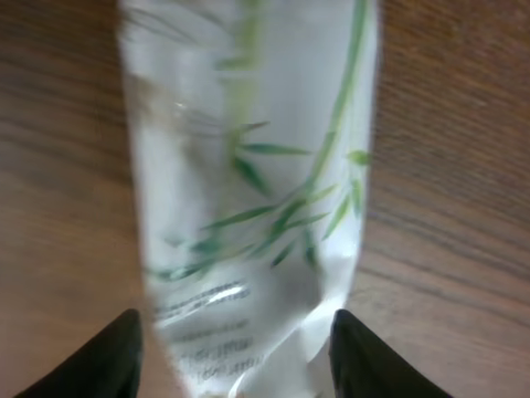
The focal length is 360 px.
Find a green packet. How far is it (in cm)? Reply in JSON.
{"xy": [251, 70], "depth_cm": 9.2}
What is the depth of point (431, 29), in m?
0.097
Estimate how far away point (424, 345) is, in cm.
14.7
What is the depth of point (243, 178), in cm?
10.1
